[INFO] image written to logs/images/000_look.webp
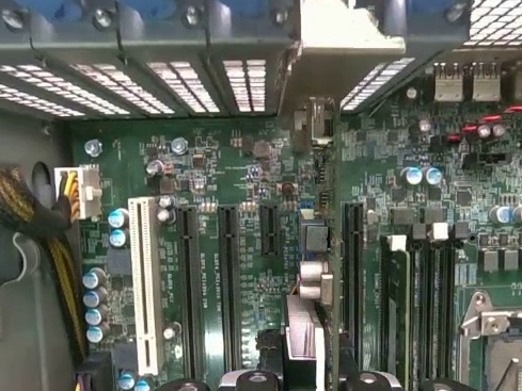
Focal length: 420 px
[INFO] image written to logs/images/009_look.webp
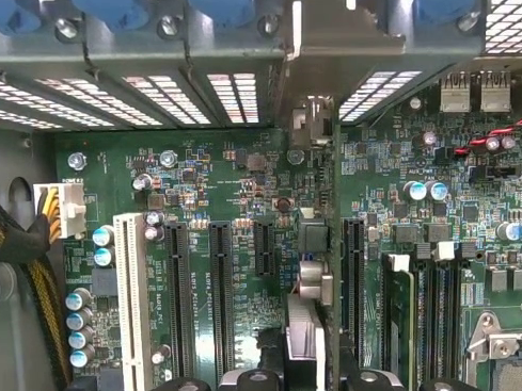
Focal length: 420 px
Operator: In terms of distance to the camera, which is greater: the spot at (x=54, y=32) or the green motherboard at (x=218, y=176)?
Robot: green motherboard at (x=218, y=176)
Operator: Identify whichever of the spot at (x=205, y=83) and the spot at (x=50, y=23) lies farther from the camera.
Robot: spot at (x=205, y=83)
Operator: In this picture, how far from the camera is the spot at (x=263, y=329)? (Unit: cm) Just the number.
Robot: 20
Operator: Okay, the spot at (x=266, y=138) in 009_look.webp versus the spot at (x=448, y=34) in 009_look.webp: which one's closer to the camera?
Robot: spot at (x=448, y=34) in 009_look.webp
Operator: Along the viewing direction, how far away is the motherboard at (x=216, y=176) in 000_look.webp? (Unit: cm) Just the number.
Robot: 21
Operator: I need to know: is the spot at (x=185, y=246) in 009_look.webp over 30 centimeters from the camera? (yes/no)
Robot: no
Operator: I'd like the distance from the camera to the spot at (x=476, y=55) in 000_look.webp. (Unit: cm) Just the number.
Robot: 18
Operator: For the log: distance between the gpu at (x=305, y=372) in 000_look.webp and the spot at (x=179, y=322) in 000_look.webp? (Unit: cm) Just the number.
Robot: 11
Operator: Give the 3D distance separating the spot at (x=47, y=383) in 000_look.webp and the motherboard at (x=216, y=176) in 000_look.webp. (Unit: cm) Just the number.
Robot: 12
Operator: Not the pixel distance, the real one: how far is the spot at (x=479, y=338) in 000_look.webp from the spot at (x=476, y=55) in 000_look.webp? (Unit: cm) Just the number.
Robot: 14
